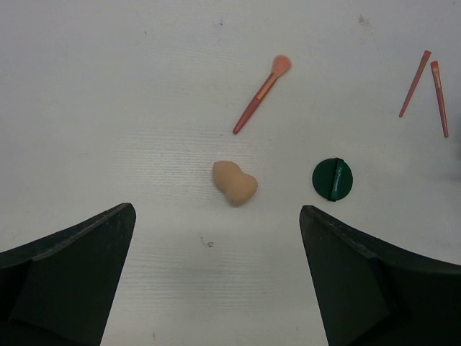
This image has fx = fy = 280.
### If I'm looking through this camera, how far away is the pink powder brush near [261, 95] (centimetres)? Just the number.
34.1

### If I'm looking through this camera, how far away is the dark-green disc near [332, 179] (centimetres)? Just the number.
34.1

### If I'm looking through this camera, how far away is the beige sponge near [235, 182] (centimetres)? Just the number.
30.4

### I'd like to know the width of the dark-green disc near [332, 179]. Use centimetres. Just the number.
5.0

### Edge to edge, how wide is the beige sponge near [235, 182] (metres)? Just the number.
0.034

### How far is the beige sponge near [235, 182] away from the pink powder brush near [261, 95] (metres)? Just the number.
0.116

